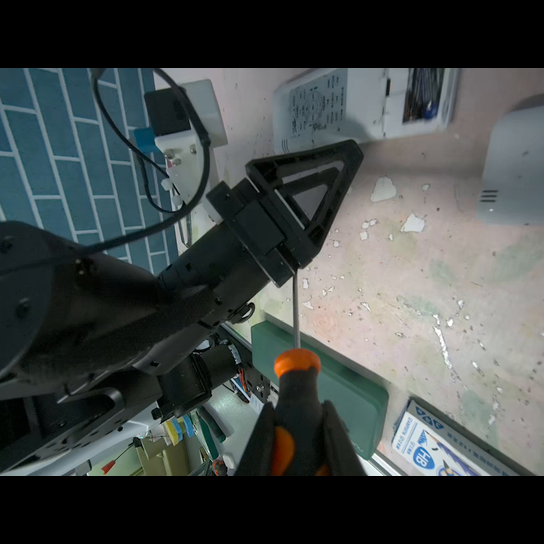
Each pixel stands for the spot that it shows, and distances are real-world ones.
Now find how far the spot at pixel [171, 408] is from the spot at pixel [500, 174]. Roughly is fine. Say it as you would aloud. Four hundred four millimetres.
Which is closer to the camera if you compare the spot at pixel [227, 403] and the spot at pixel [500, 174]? The spot at pixel [500, 174].
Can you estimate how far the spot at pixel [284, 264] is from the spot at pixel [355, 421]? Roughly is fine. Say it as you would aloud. One hundred eighty millimetres.
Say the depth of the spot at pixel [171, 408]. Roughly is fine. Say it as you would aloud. Three hundred twenty-four millimetres.
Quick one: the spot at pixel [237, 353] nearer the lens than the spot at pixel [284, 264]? No.
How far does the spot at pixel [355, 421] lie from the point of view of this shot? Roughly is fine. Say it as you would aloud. Two hundred fifteen millimetres.
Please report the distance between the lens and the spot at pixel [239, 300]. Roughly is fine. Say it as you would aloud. One hundred fifty-six millimetres.
